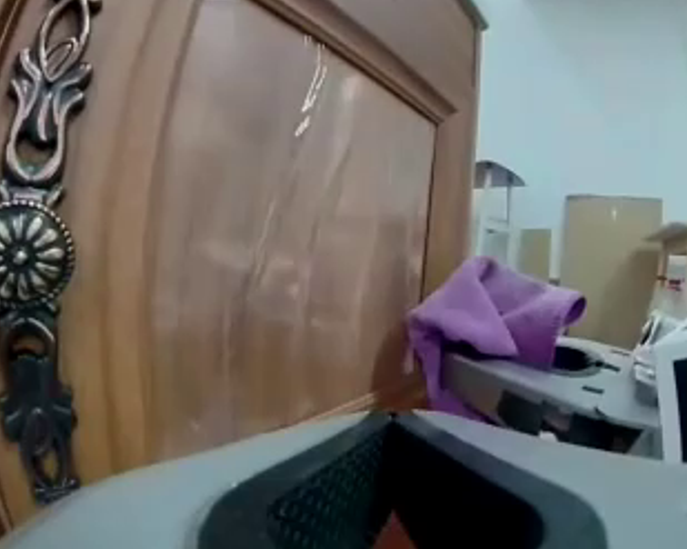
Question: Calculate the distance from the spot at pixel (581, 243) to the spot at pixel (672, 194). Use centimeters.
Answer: My estimate is 65.2 cm.

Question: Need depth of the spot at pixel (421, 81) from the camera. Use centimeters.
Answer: 18.8 cm or so.

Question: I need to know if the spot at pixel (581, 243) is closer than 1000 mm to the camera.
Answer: no

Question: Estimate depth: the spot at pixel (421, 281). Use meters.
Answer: It's 0.225 m away.

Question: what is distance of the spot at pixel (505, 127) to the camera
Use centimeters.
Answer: About 207.8 cm.

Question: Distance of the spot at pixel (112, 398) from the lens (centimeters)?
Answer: The spot at pixel (112, 398) sits about 9.1 cm away.

